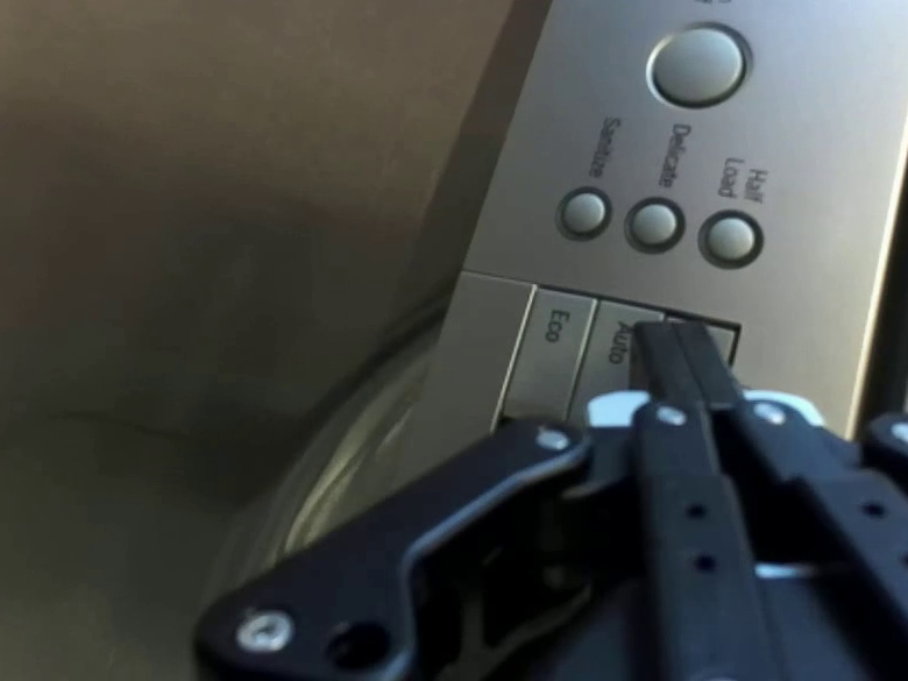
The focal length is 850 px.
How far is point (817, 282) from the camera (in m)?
0.18
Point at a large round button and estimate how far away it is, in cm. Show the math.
Location: (699, 56)
Edge pixels: (651, 66), (744, 66)
Apparent size = 744 − 651 = 93 px
Physical size ≈ 2.1 cm
Distance from the camera = focal length × physical size / apparent size = 850 × 2.1 / 93 = 19.2 cm
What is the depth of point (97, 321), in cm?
77.1
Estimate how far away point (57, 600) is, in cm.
73.5
